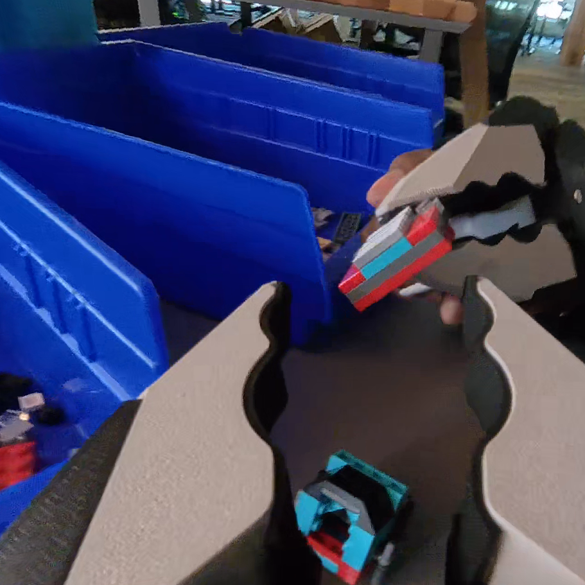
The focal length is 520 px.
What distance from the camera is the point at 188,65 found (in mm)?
486

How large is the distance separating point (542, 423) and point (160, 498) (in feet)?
0.200

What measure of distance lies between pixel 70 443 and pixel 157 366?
0.320 feet

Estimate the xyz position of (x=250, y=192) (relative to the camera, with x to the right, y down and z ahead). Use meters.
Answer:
(-0.017, -0.046, 0.259)

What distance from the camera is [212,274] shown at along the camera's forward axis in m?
0.306

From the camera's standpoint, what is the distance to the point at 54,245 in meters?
0.211

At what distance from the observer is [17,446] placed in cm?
22.4

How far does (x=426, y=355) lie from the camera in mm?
308

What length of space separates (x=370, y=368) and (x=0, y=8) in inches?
14.18

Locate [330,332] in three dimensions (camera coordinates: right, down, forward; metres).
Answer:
(0.026, 0.027, 0.323)

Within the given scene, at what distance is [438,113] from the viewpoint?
0.586 m

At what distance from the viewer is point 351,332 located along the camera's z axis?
32.4cm

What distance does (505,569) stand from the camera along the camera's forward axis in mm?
63

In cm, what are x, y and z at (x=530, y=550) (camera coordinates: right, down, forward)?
(3.1, 3.3, 6.0)

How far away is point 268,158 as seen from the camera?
477mm
